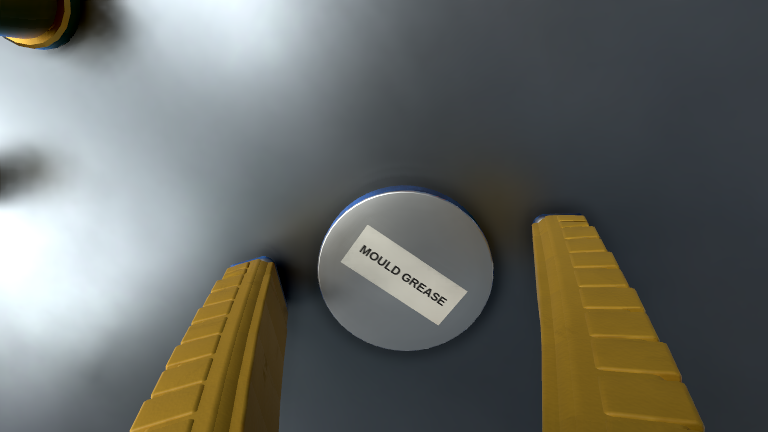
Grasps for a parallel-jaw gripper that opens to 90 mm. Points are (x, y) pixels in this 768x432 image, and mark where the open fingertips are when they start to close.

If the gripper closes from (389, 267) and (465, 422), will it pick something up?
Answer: No

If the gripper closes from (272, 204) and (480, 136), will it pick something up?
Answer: No

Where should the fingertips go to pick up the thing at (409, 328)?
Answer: [[299, 265], [509, 272]]

